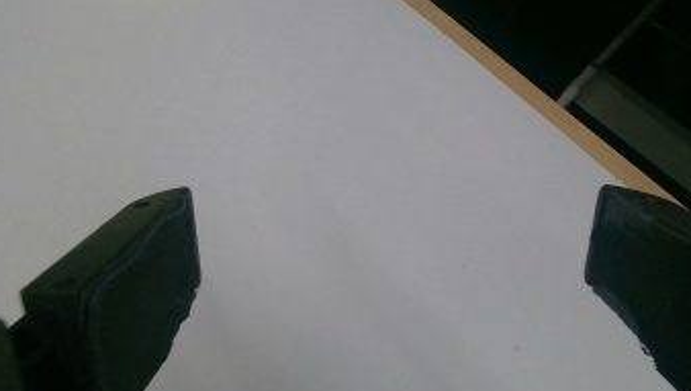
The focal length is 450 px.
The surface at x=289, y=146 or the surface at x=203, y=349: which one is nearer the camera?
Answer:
the surface at x=203, y=349
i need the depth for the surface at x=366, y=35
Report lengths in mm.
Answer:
353 mm
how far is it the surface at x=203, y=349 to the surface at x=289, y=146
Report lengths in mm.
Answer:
115 mm
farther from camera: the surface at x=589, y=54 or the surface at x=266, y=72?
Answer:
the surface at x=589, y=54
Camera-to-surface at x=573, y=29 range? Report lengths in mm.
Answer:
1403 mm
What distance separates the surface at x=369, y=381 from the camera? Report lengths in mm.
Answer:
176 mm
